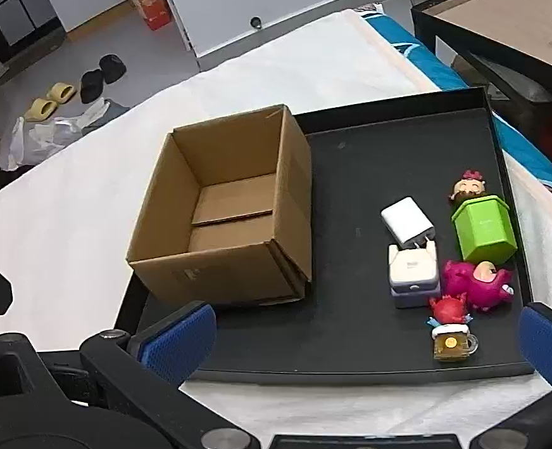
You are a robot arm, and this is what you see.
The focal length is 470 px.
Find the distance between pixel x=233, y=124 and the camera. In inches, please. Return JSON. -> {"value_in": 21.3}
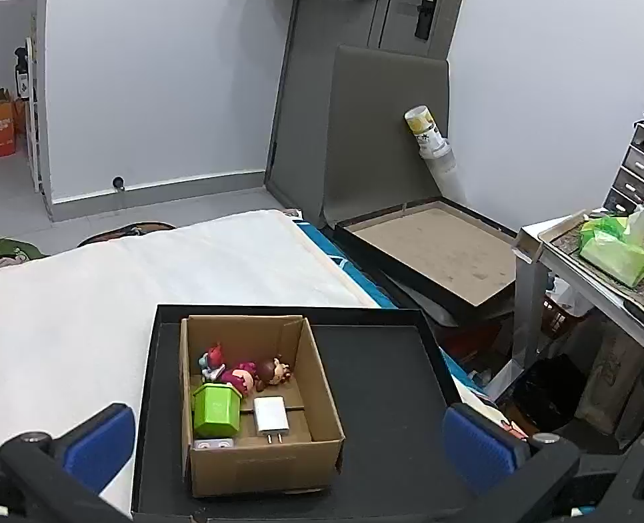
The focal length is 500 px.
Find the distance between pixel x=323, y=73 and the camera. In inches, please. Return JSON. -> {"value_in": 66.9}
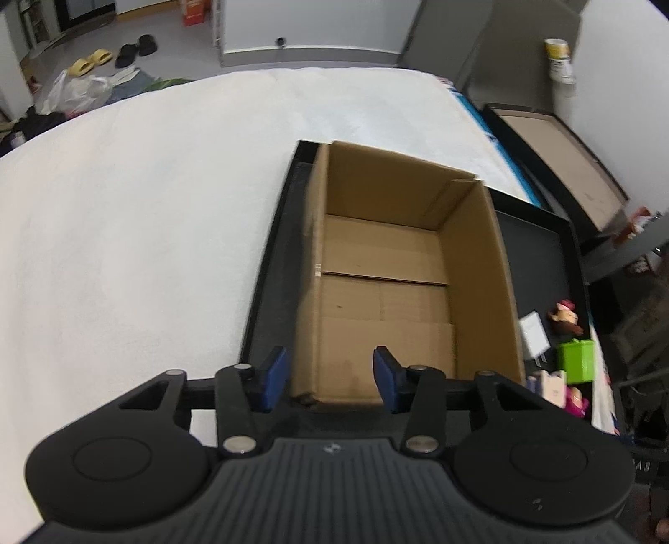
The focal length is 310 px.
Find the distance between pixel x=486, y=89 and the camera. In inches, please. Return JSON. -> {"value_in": 23.4}
